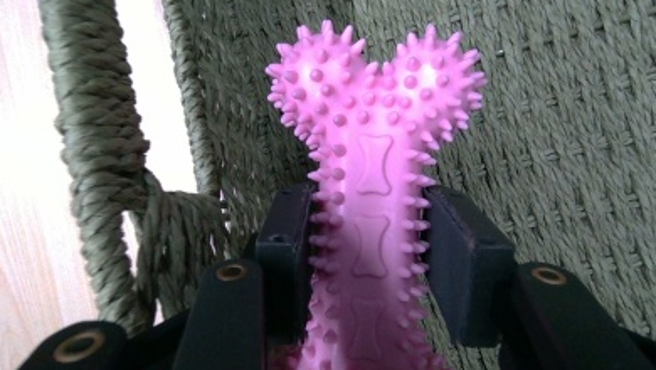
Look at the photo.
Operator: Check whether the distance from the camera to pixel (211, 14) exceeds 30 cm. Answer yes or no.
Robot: no
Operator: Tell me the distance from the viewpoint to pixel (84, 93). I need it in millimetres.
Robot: approximately 67 mm
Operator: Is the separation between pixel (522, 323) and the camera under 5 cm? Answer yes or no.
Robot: no
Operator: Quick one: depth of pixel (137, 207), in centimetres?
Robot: approximately 7.2 cm
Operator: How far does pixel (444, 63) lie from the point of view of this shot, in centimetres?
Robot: approximately 7.9 cm
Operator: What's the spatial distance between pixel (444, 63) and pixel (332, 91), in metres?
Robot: approximately 0.025 m
